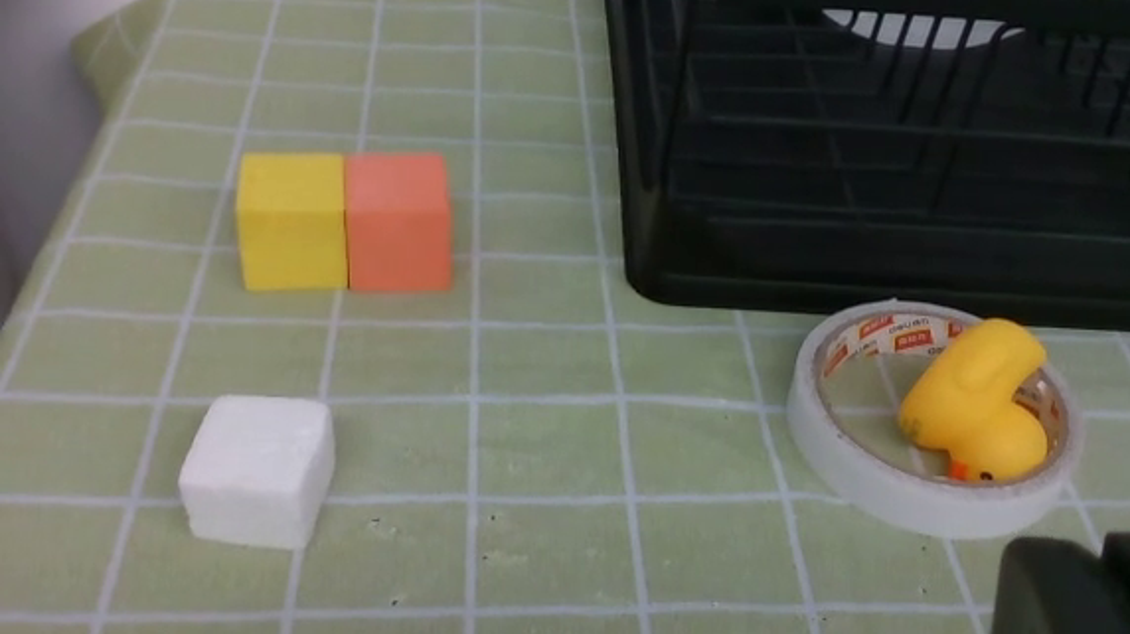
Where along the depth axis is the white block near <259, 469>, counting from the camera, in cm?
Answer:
34.2 cm
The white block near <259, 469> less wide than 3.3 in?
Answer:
yes
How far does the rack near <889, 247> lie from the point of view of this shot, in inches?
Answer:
18.3 in
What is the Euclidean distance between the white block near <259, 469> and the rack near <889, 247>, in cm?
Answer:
25.1 cm
